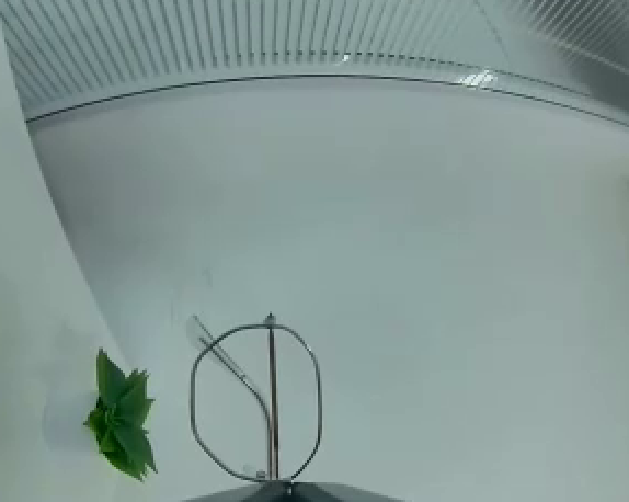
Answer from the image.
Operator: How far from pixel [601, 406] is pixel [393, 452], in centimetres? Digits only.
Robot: 73.2
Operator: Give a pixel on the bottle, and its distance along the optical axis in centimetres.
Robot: not visible
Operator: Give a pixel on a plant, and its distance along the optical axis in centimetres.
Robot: [119, 413], 35.9 cm
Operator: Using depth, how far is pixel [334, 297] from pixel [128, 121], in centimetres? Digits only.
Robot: 58.0
